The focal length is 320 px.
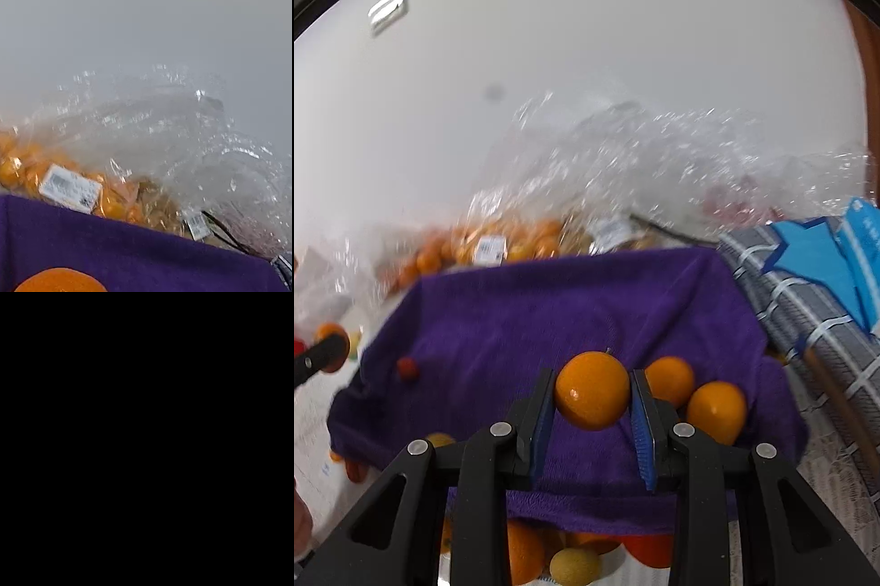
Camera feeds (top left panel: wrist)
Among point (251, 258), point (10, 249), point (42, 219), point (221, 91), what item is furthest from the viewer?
point (221, 91)

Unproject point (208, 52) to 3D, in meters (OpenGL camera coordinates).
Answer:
(0.094, 0.135, -0.446)

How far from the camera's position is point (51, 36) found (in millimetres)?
365

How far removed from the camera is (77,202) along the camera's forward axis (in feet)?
1.037

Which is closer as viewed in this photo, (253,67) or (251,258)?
(251,258)

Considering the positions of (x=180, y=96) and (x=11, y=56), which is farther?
(x=180, y=96)

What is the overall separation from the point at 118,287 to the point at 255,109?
1.238ft

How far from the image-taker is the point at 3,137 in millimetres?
328

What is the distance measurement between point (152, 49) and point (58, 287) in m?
0.367

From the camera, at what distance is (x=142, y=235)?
28.7 centimetres

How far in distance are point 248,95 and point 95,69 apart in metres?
0.244

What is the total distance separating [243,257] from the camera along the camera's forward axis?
346mm

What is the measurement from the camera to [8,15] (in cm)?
33.8

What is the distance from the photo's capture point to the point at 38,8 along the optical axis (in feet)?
1.139

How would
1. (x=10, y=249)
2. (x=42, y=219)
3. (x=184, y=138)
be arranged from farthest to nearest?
(x=184, y=138)
(x=42, y=219)
(x=10, y=249)

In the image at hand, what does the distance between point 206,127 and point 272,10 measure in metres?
0.230

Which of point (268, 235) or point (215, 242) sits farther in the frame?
point (268, 235)

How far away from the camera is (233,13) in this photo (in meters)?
0.437

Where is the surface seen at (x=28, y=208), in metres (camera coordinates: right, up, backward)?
(-0.090, -0.048, -0.235)

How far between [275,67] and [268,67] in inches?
0.57

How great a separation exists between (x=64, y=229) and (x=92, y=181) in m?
0.096

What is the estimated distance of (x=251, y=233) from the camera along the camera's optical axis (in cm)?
43.0

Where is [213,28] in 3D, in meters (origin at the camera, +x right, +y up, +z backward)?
(0.102, 0.168, -0.435)
